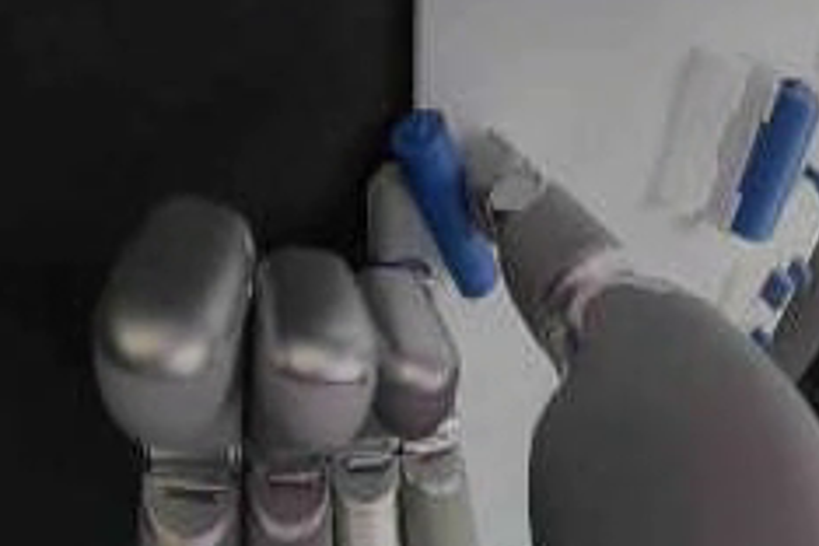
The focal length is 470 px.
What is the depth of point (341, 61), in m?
0.11
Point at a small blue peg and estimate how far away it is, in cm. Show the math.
Position in the image: (439, 204)
Endpoints: (407, 117), (493, 290)
Size in pixels = sqrt((493 - 407)^2 + (290 - 117)^2) = 193 px
Physical size: about 5.7 cm
Distance = focal length * physical size / size in pixels = 470 * 5.7 / 193 = 13.9 cm
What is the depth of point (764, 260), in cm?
30.5
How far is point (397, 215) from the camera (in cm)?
12.7
